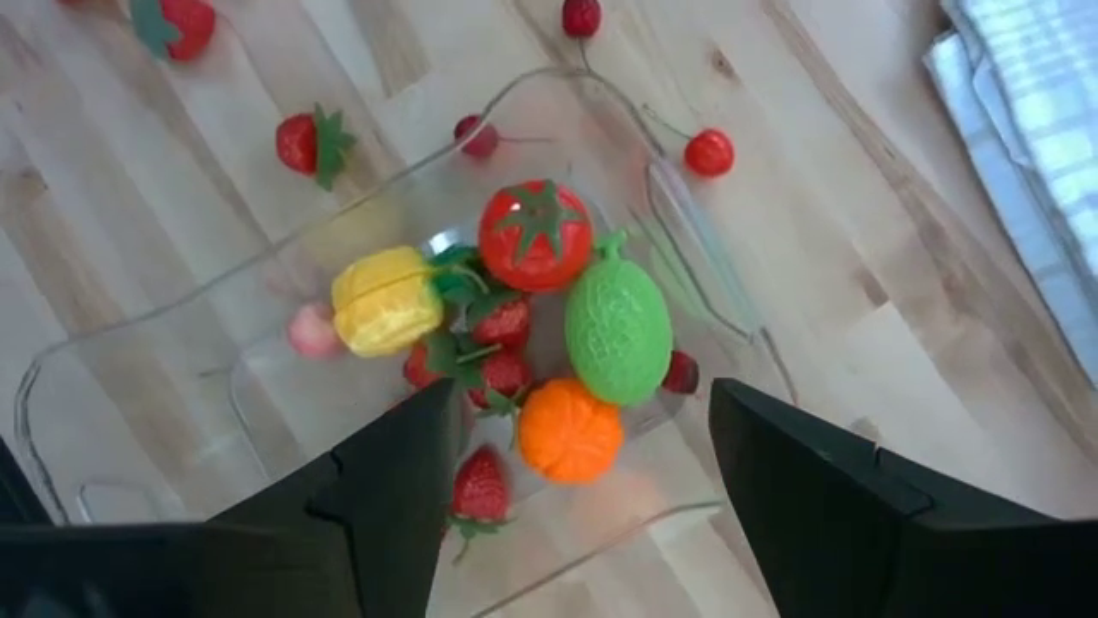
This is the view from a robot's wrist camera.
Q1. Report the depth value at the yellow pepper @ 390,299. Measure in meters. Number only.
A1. 0.261

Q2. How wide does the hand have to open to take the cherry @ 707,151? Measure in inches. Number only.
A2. 1.0

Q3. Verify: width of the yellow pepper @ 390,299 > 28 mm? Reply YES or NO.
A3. YES

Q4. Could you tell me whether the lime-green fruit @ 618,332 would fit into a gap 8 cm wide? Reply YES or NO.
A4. YES

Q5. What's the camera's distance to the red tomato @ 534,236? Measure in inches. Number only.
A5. 9.8

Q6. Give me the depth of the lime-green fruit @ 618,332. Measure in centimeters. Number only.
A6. 25.3

